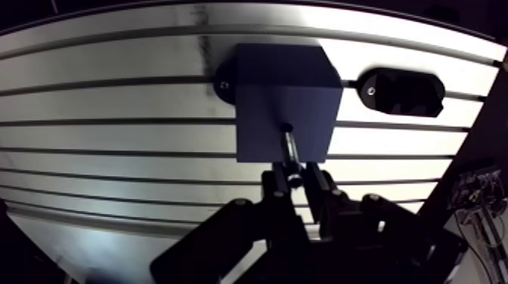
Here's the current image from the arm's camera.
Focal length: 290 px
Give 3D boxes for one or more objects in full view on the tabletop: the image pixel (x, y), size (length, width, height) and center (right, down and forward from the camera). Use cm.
black oval plastic part: [391, 91]; [10.1, 3.8, 4.0]; [15.0, -4.9, 24.8] cm

